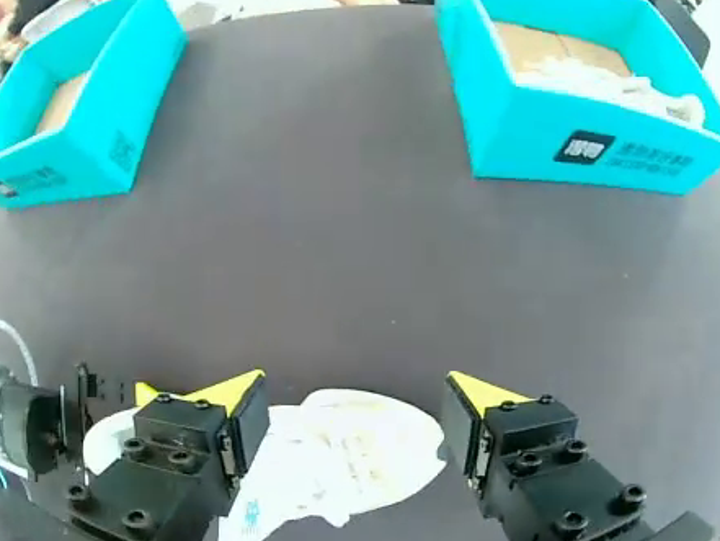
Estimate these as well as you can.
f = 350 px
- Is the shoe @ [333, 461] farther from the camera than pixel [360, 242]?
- no
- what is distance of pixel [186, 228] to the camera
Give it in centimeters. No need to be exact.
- 34 cm
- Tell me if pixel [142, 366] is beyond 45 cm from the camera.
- no
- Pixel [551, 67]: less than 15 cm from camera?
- no
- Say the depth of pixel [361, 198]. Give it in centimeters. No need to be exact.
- 34 cm
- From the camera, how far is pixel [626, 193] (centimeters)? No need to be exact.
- 33 cm
